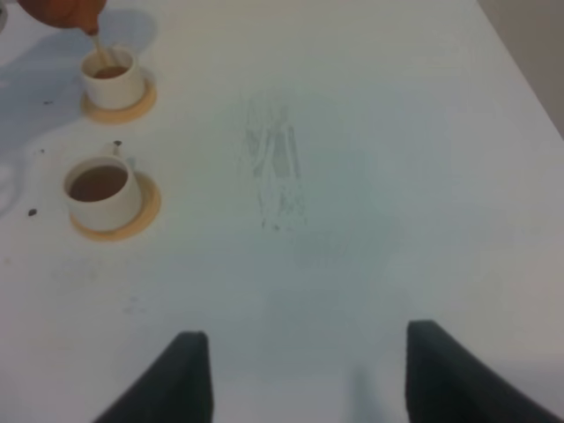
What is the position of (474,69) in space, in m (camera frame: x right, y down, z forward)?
(0.198, -0.149, 0.563)

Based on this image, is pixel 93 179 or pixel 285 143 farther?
pixel 285 143

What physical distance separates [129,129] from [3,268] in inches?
6.75

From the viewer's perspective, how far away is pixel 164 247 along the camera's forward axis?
433 mm

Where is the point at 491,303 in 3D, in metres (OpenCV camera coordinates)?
(0.152, 0.067, 0.396)

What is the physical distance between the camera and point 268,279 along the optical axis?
41.2 cm

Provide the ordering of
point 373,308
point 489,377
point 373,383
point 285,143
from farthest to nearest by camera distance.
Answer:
point 285,143, point 373,308, point 373,383, point 489,377

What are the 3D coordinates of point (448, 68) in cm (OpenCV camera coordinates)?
(17.1, -15.1, 56.5)

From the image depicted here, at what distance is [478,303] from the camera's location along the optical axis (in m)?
0.396

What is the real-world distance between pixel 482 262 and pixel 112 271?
0.942 feet

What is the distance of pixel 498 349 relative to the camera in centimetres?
37.4

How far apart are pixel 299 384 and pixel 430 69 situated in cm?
36.4

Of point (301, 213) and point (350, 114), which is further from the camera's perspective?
point (350, 114)

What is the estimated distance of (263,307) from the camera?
1.305 feet

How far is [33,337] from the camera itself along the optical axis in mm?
387

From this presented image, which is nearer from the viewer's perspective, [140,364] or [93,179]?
[140,364]

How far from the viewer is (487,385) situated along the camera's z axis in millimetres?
88

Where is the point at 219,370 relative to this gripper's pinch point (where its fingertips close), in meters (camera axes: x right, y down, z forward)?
(-0.046, 0.078, 0.248)

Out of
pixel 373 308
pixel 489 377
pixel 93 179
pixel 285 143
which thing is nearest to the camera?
pixel 489 377

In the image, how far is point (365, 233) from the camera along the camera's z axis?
436 mm

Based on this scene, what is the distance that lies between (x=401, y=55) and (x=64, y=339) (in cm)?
42.9

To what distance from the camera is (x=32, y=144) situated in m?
0.509

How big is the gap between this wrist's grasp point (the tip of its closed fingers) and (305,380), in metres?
0.257

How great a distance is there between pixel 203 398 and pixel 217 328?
28.4 cm

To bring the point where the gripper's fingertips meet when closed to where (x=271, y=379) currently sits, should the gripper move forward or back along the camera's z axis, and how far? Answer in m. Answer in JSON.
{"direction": "forward", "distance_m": 0.244}

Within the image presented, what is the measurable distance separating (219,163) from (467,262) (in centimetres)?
22.9

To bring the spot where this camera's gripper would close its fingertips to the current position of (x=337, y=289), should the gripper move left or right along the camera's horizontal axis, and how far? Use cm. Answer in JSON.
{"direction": "right", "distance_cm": 3.8}
